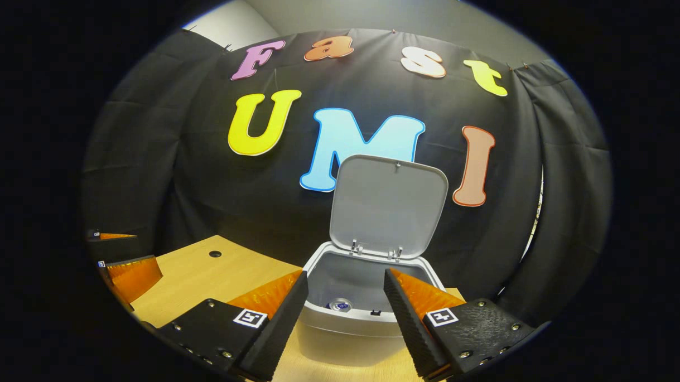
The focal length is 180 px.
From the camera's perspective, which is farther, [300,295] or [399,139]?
[399,139]

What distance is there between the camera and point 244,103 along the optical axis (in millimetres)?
583

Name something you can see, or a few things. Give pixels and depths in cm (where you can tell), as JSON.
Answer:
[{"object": "pop can", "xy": [340, 306]}, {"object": "raised lid", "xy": [388, 205], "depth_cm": 28.8}]

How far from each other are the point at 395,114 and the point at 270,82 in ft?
1.768

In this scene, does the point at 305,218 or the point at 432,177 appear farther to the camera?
the point at 305,218

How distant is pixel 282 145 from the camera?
560 mm

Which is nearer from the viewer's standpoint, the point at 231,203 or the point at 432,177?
the point at 432,177

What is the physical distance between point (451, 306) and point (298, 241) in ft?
1.914

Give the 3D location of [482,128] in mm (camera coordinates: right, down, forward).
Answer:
(488, -254, 432)

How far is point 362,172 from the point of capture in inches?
11.27

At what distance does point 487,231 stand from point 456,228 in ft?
0.510

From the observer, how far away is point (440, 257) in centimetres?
51.7

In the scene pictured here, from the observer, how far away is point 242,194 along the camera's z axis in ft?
2.007

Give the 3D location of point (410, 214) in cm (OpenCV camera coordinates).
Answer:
(12.0, 4.5, 28.3)

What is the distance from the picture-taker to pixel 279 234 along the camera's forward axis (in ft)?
1.994

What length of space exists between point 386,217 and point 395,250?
7.8cm

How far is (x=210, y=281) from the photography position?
0.371 meters

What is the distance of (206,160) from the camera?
24.43 inches
